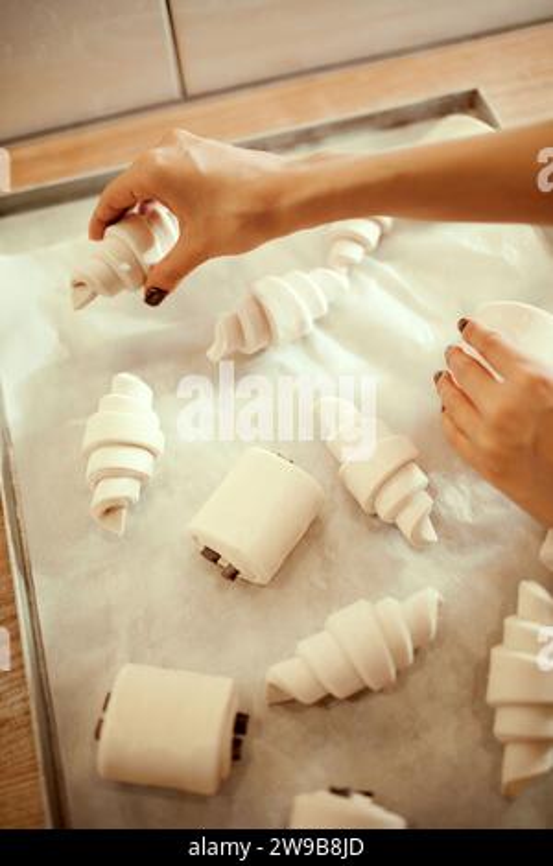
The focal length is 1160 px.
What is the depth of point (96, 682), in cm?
69.9
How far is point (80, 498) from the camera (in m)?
0.763
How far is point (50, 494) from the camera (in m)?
0.764
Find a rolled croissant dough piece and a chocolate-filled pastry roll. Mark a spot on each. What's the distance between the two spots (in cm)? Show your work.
Rolled croissant dough piece: pixel (356, 649), depth: about 65.8 cm
Chocolate-filled pastry roll: pixel (170, 730), depth: about 64.8 cm
Gap in the image plane: about 11.3 cm
Depth gap = 65.8 - 64.8 = 1.0 cm
Total distance = sqrt(gap in the image plane^2 + depth gap^2) = sqrt(11.3^2 + 1.0^2) = 11.3 cm
